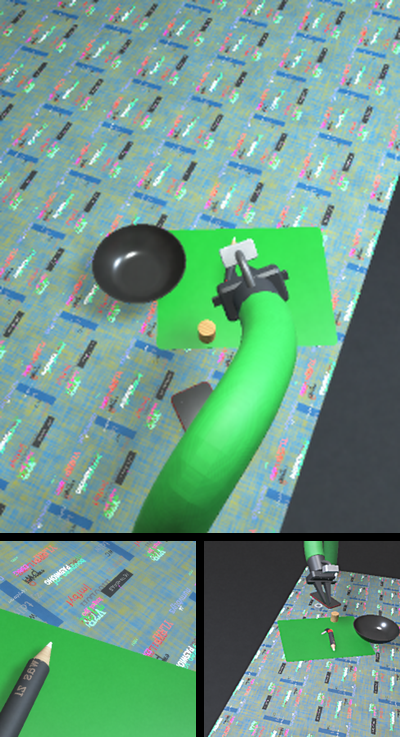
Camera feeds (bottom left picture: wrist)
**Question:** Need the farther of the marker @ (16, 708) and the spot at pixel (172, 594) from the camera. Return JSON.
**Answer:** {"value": "spot at pixel (172, 594)"}

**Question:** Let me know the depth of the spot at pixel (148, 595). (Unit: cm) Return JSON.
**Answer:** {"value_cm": 37.1}

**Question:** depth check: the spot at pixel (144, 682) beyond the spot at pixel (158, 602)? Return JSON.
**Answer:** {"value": false}

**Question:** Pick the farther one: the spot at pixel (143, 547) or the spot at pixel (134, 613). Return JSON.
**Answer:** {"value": "spot at pixel (143, 547)"}

